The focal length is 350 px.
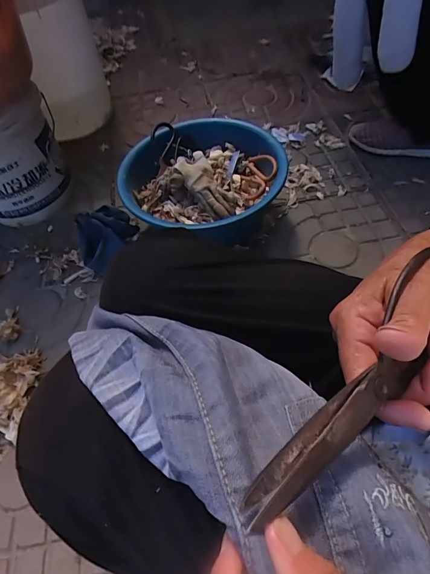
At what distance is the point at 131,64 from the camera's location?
1.165m

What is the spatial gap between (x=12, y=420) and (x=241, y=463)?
572mm

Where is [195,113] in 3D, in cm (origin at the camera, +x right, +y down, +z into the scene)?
(-5.6, -49.6, 101.1)

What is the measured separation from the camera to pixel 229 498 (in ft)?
0.478

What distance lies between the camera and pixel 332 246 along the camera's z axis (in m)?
0.704

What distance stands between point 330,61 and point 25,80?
2.272ft

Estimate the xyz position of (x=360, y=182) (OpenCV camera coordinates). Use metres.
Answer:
(0.320, -0.229, 0.774)

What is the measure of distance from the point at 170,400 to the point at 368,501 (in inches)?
4.12

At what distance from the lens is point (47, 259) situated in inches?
30.56

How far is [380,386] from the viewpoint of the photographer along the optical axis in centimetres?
18.4

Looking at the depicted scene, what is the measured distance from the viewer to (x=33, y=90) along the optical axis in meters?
0.703

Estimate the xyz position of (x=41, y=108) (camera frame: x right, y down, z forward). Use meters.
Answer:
(-0.367, -0.378, 0.748)

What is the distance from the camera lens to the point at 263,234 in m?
0.741

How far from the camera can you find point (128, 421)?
209mm

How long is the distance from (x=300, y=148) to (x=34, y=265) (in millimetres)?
666

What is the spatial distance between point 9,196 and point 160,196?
333mm

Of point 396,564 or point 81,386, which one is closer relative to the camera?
point 396,564

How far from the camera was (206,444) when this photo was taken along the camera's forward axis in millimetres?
163

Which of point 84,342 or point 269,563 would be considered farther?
point 84,342

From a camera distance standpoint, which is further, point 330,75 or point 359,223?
point 330,75

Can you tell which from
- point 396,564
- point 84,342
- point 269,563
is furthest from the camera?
point 84,342

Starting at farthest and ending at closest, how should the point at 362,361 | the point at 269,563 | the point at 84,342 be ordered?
the point at 84,342 > the point at 362,361 > the point at 269,563

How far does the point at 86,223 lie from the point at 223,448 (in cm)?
65.1
